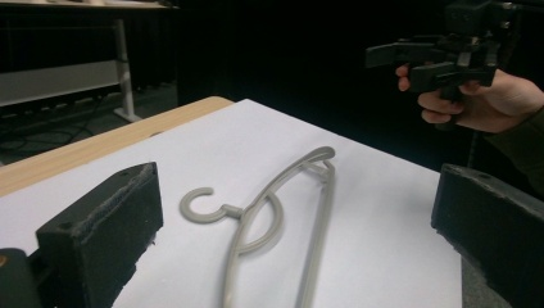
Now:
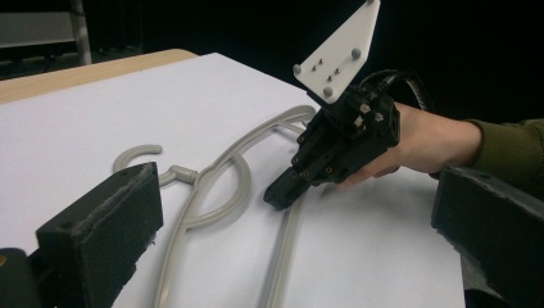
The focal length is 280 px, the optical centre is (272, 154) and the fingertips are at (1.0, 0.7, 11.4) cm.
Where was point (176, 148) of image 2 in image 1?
[224, 189]
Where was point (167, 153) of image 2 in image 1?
[217, 193]
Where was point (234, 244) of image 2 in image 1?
[275, 265]
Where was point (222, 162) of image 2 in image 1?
[261, 199]
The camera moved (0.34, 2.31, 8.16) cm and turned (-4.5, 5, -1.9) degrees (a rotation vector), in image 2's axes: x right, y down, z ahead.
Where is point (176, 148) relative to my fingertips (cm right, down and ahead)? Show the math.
In image 1: (224, 189)
Lens distortion: small
Corrected for the turn = (224, 189) rotated by (4.5, -5, 1.9) degrees = (198, 165)
Shift in x = 198 − 176 = 22 px
Pixels from centre = 198 − 272 = -74 px
Depth = (focal length × move right − pixels from centre × move ahead) / shift = (280 × 0.34 − (-74) × 8.16) / 22 = (95.2 − (-603.84)) / 22 = 699.04 / 22 = 31.8 cm
Right of the camera = (x − centre x) × depth / focal length = (176 − 272) × 31.8 / 280 = -10.9 cm
Down from the camera = (y − centre y) × depth / focal length = (148 − 154) × 31.8 / 280 = -0.7 cm
Offset = (right, down, depth) − fingertips = (-10.9, -0.7, 31.8) − (1.0, 0.7, 11.4) = (-11.9, -1.4, 20.4) cm
Between the fingers? no
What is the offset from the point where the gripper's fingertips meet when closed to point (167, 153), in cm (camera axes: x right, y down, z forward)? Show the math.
In image 1: (217, 193)
Lens distortion: small
Corrected for the turn = (217, 193) rotated by (4.5, -5, 1.9) degrees = (191, 169)
Shift in x = 191 − 167 = 24 px
Pixels from centre = 191 − 272 = -81 px
Depth = (focal length × move right − pixels from centre × move ahead) / shift = (280 × 0.34 − (-81) × 8.16) / 24 = (95.2 − (-660.96)) / 24 = 756.16 / 24 = 31.5 cm
Right of the camera = (x − centre x) × depth / focal length = (167 − 272) × 31.5 / 280 = -11.8 cm
Down from the camera = (y − centre y) × depth / focal length = (153 − 154) × 31.5 / 280 = -0.1 cm
Offset = (right, down, depth) − fingertips = (-11.8, -0.1, 31.5) − (1.0, 0.7, 11.4) = (-12.8, -0.8, 20.1) cm
Between the fingers? no
